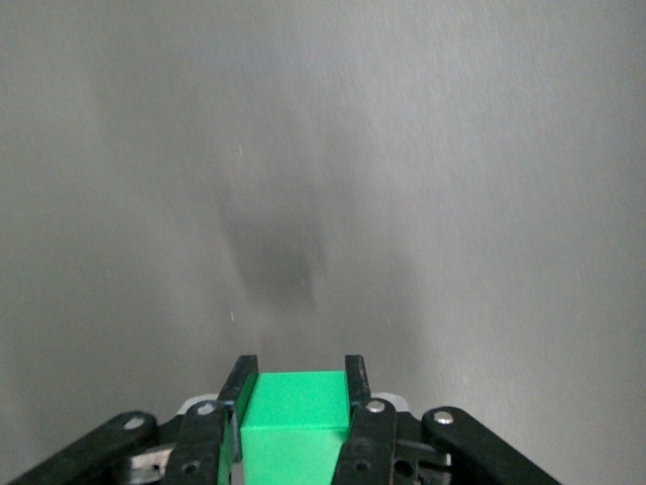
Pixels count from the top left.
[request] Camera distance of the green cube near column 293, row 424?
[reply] 11.9 centimetres
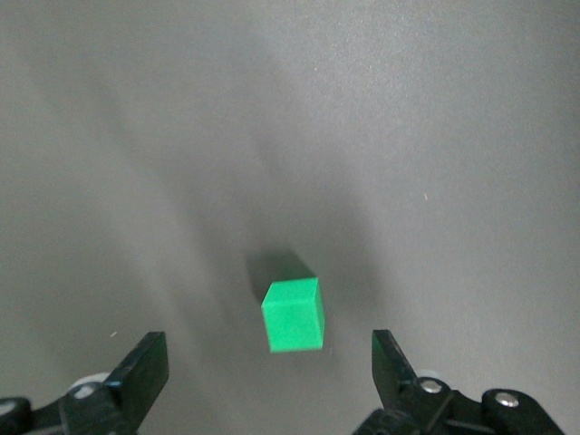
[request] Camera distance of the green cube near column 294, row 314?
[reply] 22.1 centimetres
